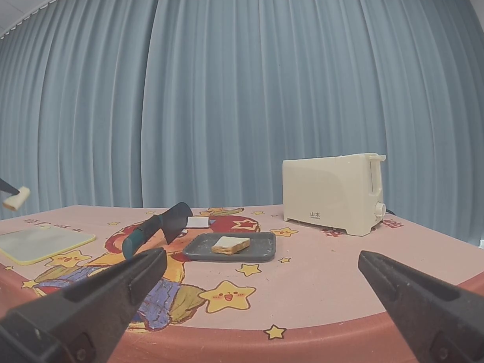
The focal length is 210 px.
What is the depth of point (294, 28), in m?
1.275
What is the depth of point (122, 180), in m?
1.219
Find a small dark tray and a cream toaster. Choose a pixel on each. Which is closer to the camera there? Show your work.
Small dark tray: at (197, 250), depth ≈ 33.3 cm
Cream toaster: at (331, 191), depth ≈ 41.0 cm
Comparison: 33.3 < 41.0
Answer: small dark tray
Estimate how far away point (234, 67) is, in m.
1.254
